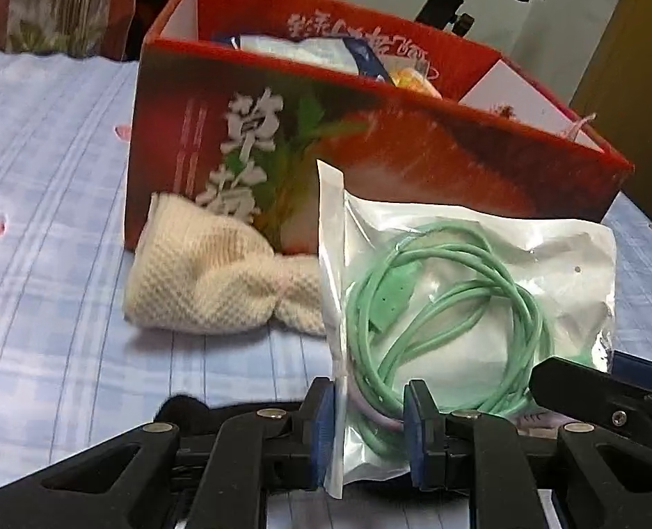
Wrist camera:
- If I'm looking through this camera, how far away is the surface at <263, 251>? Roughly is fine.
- 28 centimetres
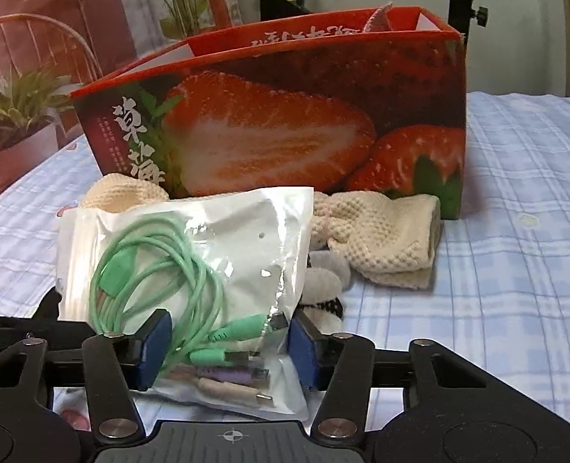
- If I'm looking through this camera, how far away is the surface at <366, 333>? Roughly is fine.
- 18 centimetres
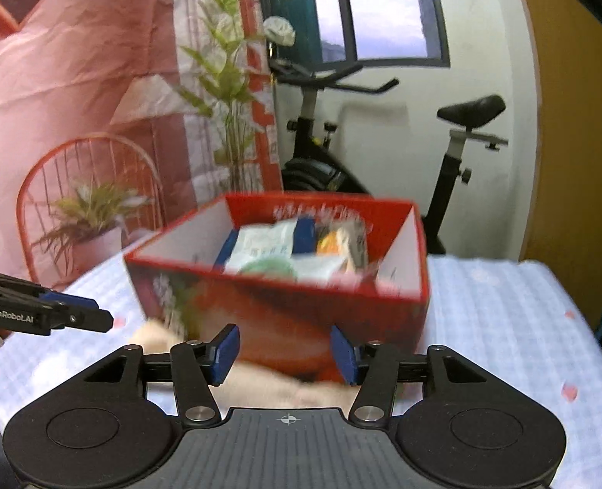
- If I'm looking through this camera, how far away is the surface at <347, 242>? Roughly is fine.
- 36 centimetres
